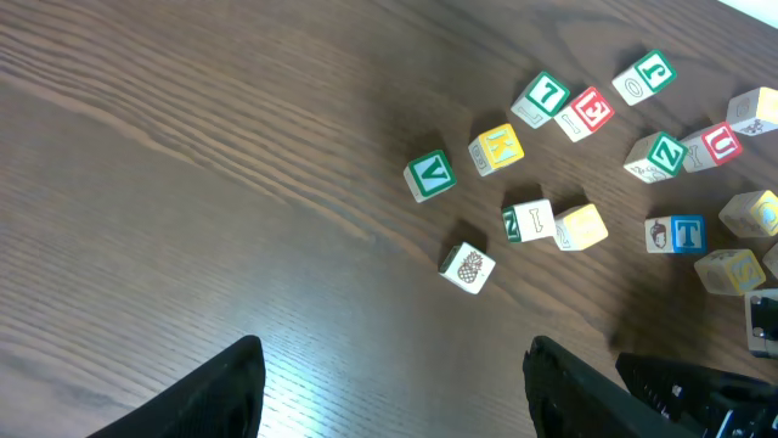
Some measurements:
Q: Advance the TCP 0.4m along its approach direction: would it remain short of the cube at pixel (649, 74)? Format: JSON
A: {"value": false}
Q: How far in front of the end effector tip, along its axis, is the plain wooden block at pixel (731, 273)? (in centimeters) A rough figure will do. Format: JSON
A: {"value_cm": 20}
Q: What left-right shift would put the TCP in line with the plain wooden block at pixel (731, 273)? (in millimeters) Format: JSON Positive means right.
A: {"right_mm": 283}
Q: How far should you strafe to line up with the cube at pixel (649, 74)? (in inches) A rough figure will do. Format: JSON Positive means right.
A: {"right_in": 9}
